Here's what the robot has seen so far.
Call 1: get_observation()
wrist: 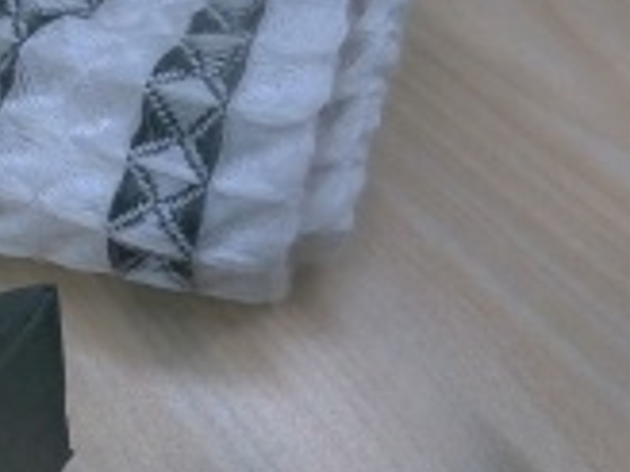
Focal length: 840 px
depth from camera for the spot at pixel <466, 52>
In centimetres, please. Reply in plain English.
Estimated at 17.1 cm.
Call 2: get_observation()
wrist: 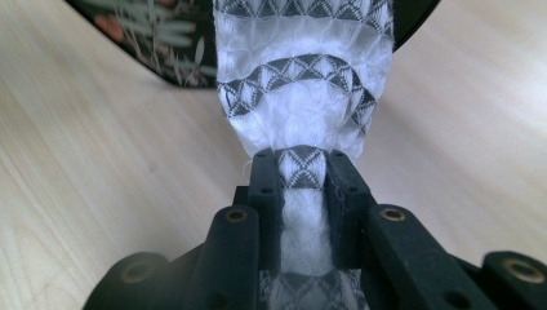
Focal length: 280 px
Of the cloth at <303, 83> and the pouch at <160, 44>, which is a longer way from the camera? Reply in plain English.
The pouch is the more distant one.
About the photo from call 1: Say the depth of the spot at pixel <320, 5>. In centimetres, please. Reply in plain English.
About 11.7 cm from the camera.
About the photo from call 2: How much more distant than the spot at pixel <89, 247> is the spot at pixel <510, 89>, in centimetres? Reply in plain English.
The gap is 3.1 cm.
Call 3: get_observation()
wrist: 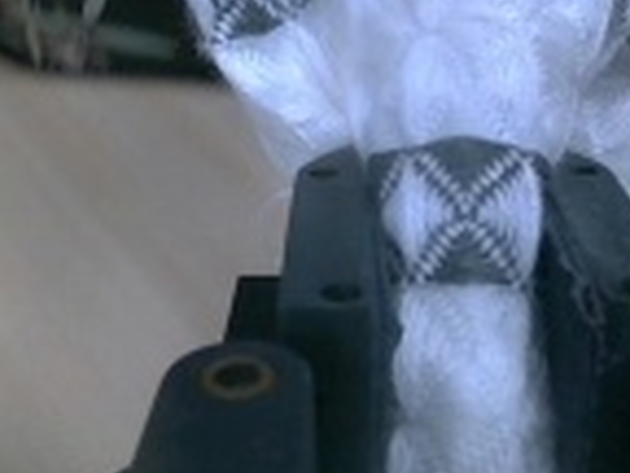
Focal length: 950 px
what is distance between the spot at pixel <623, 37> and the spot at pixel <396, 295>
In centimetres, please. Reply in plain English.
Best guess: 4.2 cm.
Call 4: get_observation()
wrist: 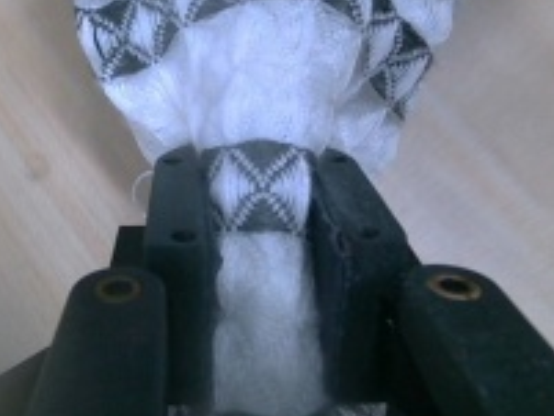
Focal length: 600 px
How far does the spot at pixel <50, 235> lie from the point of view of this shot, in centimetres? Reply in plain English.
Roughly 12.6 cm.
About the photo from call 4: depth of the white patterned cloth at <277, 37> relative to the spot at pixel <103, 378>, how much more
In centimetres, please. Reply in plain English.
The white patterned cloth at <277, 37> is farther by 3.4 cm.
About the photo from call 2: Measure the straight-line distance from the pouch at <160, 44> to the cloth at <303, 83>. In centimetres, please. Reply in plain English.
Looks like 9.9 cm.
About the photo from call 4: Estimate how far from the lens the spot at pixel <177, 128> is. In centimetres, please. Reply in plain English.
Around 9.2 cm.
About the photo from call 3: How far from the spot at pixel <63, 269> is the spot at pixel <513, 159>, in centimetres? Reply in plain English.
I get 16.6 cm.
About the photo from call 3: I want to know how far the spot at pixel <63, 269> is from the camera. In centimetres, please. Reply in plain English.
23.4 cm from the camera.
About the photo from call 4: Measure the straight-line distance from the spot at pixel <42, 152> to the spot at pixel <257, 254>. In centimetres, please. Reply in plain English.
Close to 7.0 cm.
